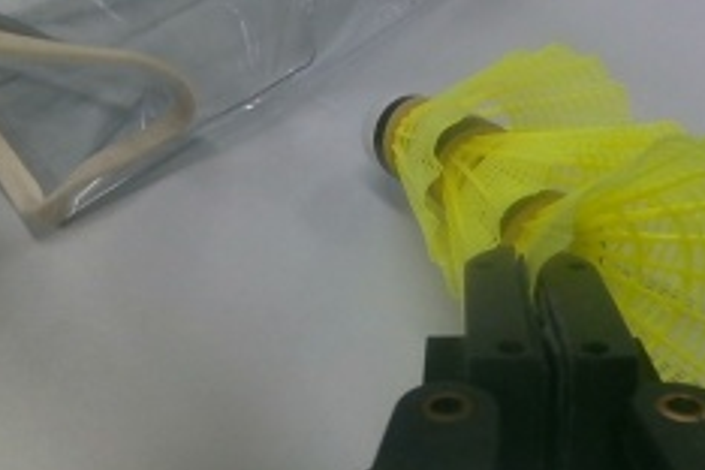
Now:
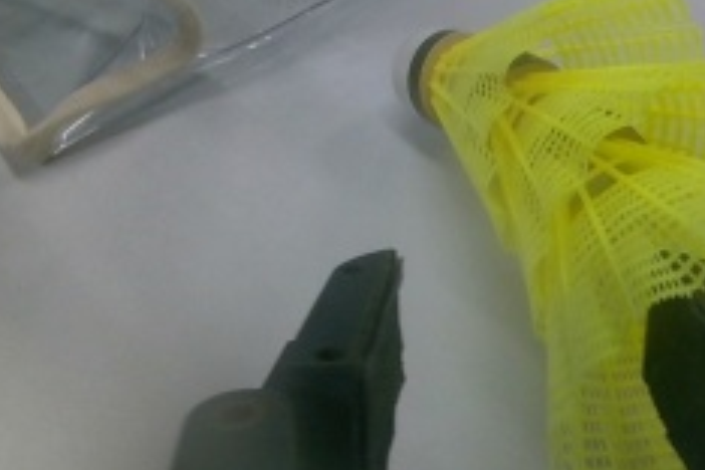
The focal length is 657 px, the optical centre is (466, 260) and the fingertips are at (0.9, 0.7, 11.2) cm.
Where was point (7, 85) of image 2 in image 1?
[27, 158]
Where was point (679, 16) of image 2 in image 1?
[600, 76]
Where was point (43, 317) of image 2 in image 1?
[59, 365]
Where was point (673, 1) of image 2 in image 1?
[592, 64]
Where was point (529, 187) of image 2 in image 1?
[463, 245]
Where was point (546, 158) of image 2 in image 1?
[474, 220]
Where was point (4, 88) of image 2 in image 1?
[24, 161]
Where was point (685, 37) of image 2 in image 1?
[610, 93]
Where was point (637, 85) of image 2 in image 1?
[544, 155]
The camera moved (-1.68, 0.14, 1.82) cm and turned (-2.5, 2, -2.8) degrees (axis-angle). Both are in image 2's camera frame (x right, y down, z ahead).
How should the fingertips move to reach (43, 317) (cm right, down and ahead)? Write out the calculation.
In image 1: (59, 365)
Lens distortion: small
With the camera's turn undone = (59, 365) rotated by (2.5, -2, 2.8) degrees = (25, 317)
Parallax in x = 25 − 43 = -18 px
Pixels from centre = 25 − 466 = -441 px
Depth = (focal length × move right − pixels from centre × move ahead) / parallax = (657 × (-1.68) − (-441) × 1.82) / (-18) = (-1103.76 − (-802.62)) / (-18) = -301.14 / (-18) = 16.7 cm
Right of the camera = (x − centre x) × depth / focal length = (43 − 466) × 16.7 / 657 = -10.8 cm
Down from the camera = (y − centre y) × depth / focal length = (317 − 260) × 16.7 / 657 = 1.4 cm
Offset = (right, down, depth) − fingertips = (-10.8, 1.4, 16.7) − (0.9, 0.7, 11.2) = (-11.7, 0.7, 5.5) cm
Is that point where the fingertips would close? no
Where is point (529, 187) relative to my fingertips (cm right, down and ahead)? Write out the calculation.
In image 1: (463, 245)
Lens distortion: small
With the camera's turn undone = (463, 245) rotated by (2.5, -2, 2.8) degrees = (441, 216)
Parallax in x = 441 − 529 = -88 px
Pixels from centre = 441 − 466 = -25 px
Depth = (focal length × move right − pixels from centre × move ahead) / parallax = (657 × (-1.68) − (-25) × 1.82) / (-88) = (-1103.76 − (-45.5)) / (-88) = -1058.26 / (-88) = 12.0 cm
Right of the camera = (x − centre x) × depth / focal length = (529 − 466) × 12.0 / 657 = 1.2 cm
Down from the camera = (y − centre y) × depth / focal length = (187 − 260) × 12.0 / 657 = -1.3 cm
Offset = (right, down, depth) − fingertips = (1.2, -1.3, 12.0) − (0.9, 0.7, 11.2) = (0.3, -2.0, 0.8) cm
Is that point where the fingertips would close? maybe
